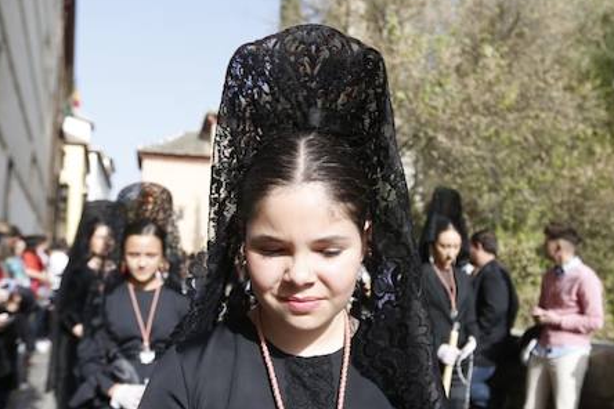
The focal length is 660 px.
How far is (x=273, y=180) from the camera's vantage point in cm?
133

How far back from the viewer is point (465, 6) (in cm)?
1747

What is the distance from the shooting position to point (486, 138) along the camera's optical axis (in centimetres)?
1485

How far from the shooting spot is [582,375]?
5.04 metres

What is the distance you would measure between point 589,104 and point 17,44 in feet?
41.0

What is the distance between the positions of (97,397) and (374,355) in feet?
9.57

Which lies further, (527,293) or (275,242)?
(527,293)

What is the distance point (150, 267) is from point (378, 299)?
2.65m

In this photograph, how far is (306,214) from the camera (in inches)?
50.7

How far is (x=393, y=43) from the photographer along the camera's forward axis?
16553 millimetres

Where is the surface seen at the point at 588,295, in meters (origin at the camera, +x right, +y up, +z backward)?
(2.23, -0.72, -5.06)

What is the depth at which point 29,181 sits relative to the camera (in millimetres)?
18586

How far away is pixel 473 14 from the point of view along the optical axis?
57.0 feet

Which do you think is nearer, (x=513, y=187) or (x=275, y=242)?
(x=275, y=242)

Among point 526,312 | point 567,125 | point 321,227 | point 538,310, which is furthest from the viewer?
point 567,125

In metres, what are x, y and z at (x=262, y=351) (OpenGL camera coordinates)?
(-0.10, -0.32, -1.42)

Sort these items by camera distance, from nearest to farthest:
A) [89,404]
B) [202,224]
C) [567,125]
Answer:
1. [89,404]
2. [567,125]
3. [202,224]

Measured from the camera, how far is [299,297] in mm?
1284

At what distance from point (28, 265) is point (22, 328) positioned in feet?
9.18

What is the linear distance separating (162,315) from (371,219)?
2.72m

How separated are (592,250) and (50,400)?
11862mm

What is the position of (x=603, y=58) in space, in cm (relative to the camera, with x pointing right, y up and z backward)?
(809, 395, -1782)

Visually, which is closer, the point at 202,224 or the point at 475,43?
the point at 475,43
